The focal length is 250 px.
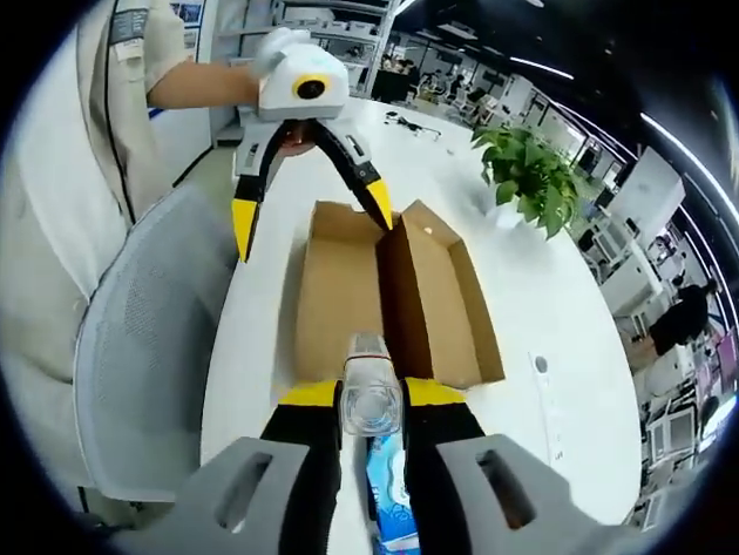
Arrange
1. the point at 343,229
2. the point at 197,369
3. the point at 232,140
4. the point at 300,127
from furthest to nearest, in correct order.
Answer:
the point at 232,140, the point at 343,229, the point at 197,369, the point at 300,127

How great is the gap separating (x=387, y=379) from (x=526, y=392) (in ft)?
1.353

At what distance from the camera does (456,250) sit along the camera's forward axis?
1.608 feet

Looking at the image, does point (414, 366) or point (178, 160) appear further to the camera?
point (178, 160)

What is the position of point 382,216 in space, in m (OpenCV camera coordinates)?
(0.012, -0.054, 0.215)

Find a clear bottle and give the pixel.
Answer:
(370, 388)

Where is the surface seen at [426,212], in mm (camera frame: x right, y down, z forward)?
(104, -118, 433)

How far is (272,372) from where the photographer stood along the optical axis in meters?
0.300

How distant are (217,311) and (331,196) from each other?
35.9 cm

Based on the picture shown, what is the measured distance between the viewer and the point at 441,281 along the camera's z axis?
40.2 cm

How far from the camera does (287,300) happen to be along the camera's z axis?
37.1cm

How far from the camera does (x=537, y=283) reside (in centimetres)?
55.8

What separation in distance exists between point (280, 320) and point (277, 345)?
0.040 metres

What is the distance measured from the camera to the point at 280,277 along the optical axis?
39.4 centimetres

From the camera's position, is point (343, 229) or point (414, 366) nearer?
point (414, 366)

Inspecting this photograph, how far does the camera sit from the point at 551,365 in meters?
0.406

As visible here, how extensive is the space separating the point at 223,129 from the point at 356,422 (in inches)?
115.86

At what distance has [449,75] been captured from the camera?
4.234 m

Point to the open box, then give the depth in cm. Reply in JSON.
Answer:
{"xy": [348, 303], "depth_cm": 39.3}
